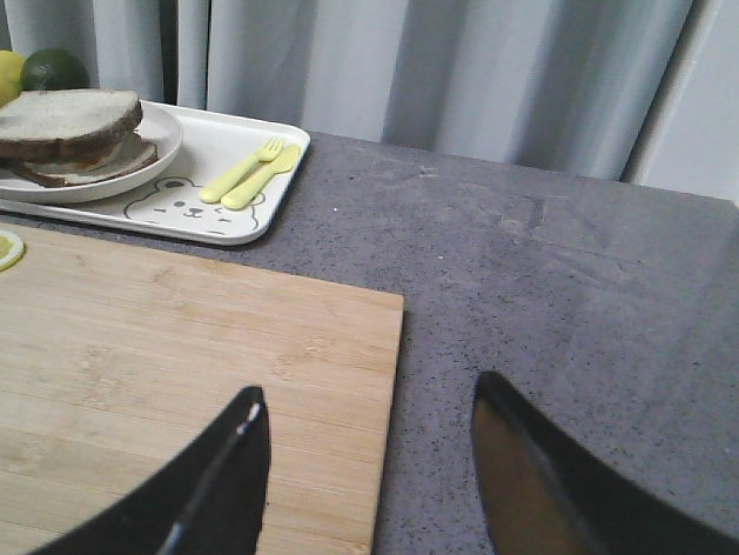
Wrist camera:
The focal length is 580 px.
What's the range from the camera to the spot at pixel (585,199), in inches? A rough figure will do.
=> 26
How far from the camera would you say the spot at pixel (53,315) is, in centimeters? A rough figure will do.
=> 36
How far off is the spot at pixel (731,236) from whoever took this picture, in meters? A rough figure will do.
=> 0.63
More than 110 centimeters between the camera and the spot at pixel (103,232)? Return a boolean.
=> False
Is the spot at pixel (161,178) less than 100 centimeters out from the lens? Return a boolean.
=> True
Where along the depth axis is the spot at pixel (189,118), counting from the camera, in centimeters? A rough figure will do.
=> 68
